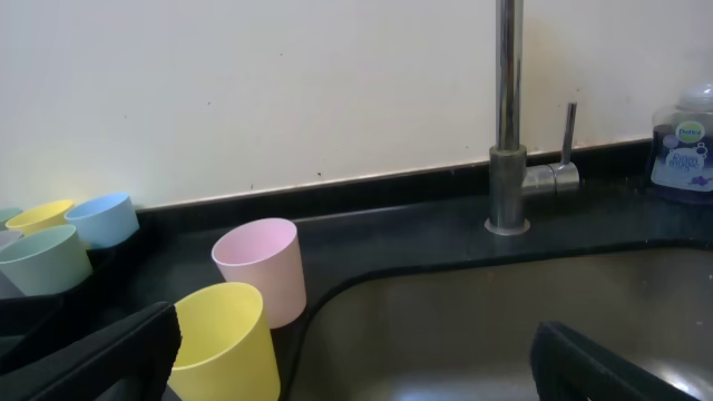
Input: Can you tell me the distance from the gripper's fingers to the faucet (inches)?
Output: 12.7
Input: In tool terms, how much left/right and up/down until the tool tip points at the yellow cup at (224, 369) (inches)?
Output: 3.1 to the left, then 4.3 down
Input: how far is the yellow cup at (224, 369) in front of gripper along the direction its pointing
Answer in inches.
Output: 2.7
